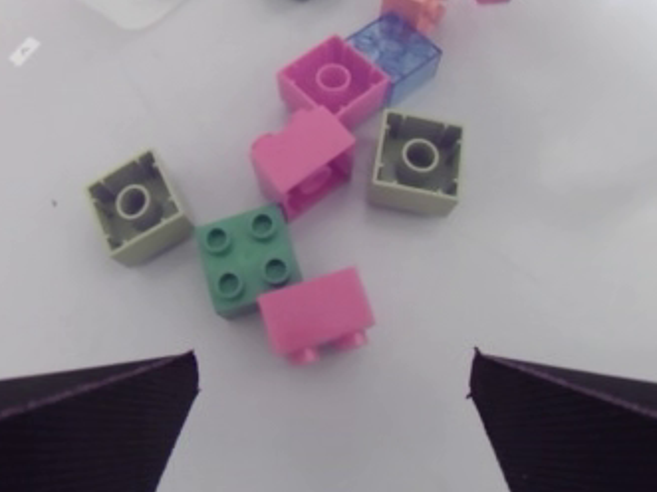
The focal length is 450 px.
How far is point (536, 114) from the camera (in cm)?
18.8
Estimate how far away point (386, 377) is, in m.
0.158
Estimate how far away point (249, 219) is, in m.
0.149
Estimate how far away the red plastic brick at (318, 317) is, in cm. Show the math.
Actual size ≈ 3.2 cm
Edges: (265, 334), (368, 302)
Size in pixels = √((368 − 265)² + (334 − 302)²) = 108 px
Depth = focal length × actual size / size in pixels = 450 × 3.2 / 108 = 13.3 cm
